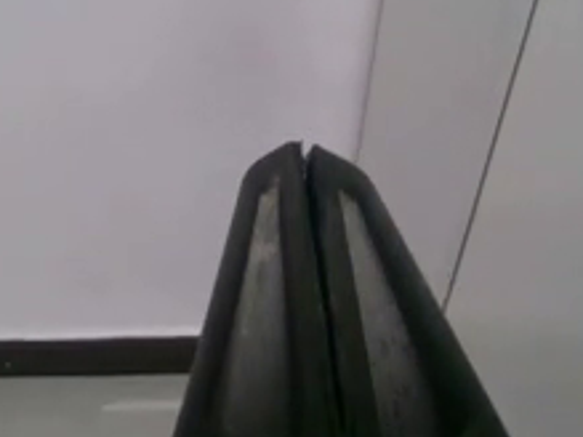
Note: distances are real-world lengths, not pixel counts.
Give an estimate of the distance between point (134,129) and point (563,233). A rough figure will do.
=> 15 inches.
Is point (134,129) set back farther from the camera than point (563,233)? Reply YES or NO.
=> YES.
How far off is point (62,201) from whoever took this picture? A rough figure will do.
=> 31 inches.
Say the depth of point (134,406). A rough figure will do.
=> 38 inches.
What's the depth of point (411,118) in this frame? A rough figure will do.
=> 24 inches.
Camera distance of point (214,142)? A rough figure will do.
=> 30 inches.
Point (411,118) to point (299,94), how far? A rough figure will do.
=> 6 inches.
What's the 3D distance point (134,406) to point (62,201)? A rough figure will do.
=> 11 inches.
